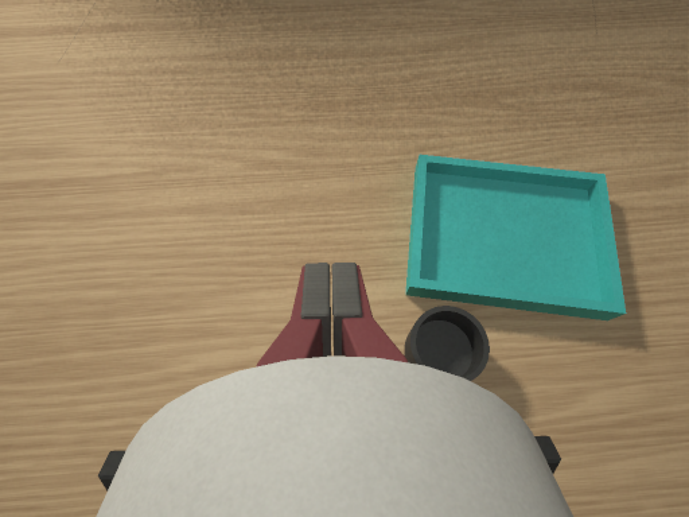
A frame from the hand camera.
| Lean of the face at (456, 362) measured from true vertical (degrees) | 90 |
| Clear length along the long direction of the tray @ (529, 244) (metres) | 0.082 |
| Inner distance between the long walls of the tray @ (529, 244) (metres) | 0.062 |
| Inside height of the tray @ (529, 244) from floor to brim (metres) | 0.008 |
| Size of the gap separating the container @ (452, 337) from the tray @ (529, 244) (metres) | 0.009 |
